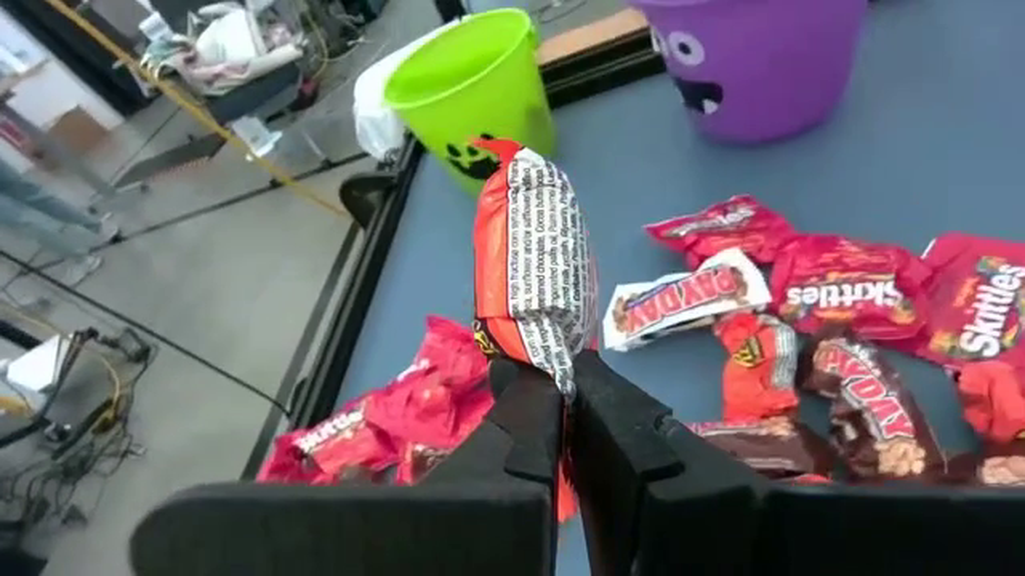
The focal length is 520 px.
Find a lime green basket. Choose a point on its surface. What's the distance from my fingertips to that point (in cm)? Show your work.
Where the fingertips would meet: at (564, 384), depth ≈ 11.0 cm
Lime green basket: at (465, 90), depth ≈ 40.4 cm
Ahead = object depth - fingertip depth = 40.4 - 11.0 = 29.4 cm
Right of the fingertips ≈ -5.0 cm
Down from the fingertips ≈ -17.8 cm
Straight-line distance = sqrt(ahead^2 + right^2 + down^2) = sqrt(29.4^2 + (-5.0)^2 + (-17.8)^2) = 34.7 cm
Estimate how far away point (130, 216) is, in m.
3.788
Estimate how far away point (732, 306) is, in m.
0.289
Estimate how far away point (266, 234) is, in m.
2.666
